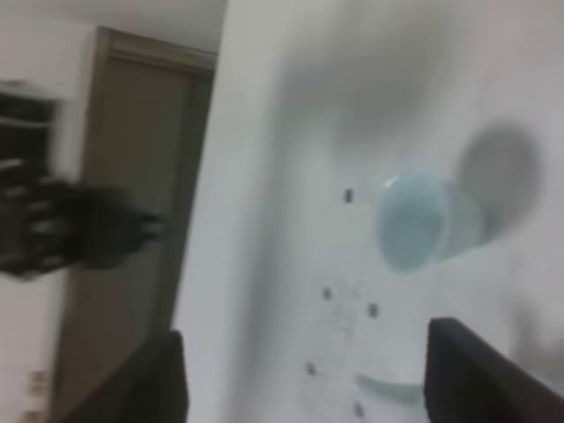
Looking at the cup @ (414, 219) and the spot at pixel (309, 198), the one further back is the spot at pixel (309, 198).
Looking at the spot at pixel (231, 319) and the spot at pixel (64, 364), the one further back is the spot at pixel (64, 364).
Looking at the spot at pixel (7, 339) and the spot at pixel (411, 48), the one further back is the spot at pixel (7, 339).
Looking at the spot at pixel (463, 307) and the spot at pixel (241, 34), the one further back is the spot at pixel (241, 34).
The spot at pixel (64, 364) lies at a distance from the cup @ (414, 219) of about 53.2 in.
